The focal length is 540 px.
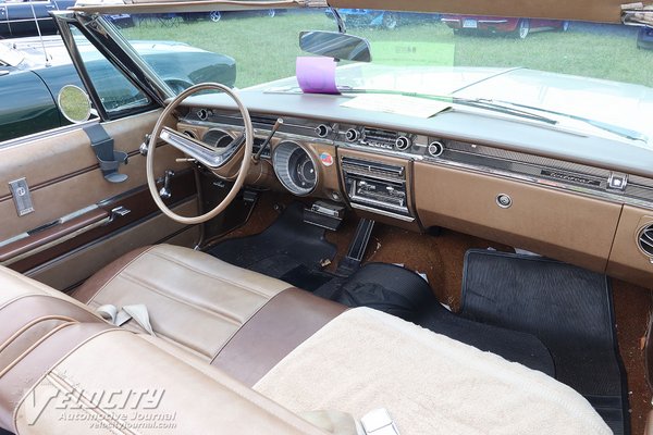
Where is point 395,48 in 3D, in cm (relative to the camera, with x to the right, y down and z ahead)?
(32, -78, 248)

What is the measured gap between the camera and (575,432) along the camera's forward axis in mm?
1306

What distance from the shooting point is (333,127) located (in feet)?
7.88

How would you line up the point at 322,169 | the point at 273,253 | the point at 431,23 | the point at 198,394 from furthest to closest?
the point at 273,253 → the point at 322,169 → the point at 431,23 → the point at 198,394

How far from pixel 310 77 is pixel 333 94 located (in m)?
0.14

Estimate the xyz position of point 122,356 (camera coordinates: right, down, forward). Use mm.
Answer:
(-342, 232, 903)

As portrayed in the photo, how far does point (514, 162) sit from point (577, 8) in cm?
64

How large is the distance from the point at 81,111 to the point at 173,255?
955 mm

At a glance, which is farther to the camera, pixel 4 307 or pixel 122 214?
pixel 122 214

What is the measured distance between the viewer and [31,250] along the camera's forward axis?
7.40 feet

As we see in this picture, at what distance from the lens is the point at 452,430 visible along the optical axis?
130 centimetres

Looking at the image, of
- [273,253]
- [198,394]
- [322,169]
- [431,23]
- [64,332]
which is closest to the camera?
[198,394]

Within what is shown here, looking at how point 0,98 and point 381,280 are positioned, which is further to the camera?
point 0,98

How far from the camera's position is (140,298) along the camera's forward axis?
1990 mm

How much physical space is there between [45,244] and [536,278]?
2.18 meters

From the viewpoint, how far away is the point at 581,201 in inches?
72.2

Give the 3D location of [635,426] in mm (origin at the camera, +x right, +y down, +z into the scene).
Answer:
(1109, 753, 1938)

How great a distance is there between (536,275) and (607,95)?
0.84 meters

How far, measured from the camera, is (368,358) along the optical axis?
5.13 ft

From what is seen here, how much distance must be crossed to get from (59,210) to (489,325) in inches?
78.0

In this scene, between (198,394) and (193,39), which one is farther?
(193,39)

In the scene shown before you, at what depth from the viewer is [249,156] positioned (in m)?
2.20

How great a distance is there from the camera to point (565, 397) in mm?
1408
